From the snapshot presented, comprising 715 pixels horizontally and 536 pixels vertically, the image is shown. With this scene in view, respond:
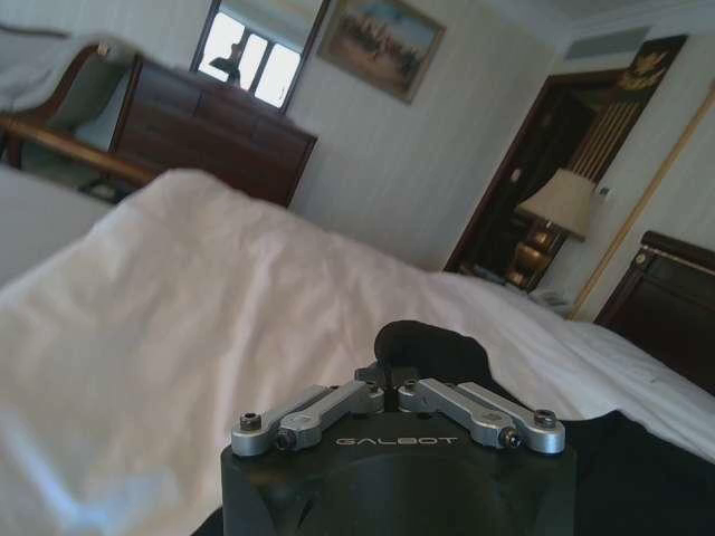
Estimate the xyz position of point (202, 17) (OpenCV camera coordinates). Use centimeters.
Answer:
(-105.5, -173.8, 294.9)

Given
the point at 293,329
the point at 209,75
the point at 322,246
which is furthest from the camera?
the point at 209,75

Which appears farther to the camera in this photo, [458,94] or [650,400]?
[458,94]

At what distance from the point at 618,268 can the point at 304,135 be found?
203.5cm

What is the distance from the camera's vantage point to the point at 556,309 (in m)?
2.290

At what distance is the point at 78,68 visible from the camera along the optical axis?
2.310 meters

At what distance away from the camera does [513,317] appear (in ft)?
4.613

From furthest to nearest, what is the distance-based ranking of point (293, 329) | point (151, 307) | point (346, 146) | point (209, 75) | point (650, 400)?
point (346, 146)
point (209, 75)
point (650, 400)
point (293, 329)
point (151, 307)

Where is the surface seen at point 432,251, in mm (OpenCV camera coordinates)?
(662, -202, 3953)

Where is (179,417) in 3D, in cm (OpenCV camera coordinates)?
(-18.6, 14.8, 45.4)

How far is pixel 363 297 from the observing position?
1.077 metres

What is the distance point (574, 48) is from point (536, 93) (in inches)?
15.83

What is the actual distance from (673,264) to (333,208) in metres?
2.363

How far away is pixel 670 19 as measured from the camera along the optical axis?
2594 mm

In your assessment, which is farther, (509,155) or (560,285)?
(509,155)

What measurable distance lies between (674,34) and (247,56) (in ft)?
8.751

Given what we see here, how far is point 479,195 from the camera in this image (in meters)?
3.850

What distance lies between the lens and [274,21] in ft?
9.913

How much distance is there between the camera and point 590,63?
313.3 centimetres

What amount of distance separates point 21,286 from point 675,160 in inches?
107.88

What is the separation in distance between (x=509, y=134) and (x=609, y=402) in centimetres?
316.5

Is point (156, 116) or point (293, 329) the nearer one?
point (293, 329)

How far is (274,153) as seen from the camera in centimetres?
289.9
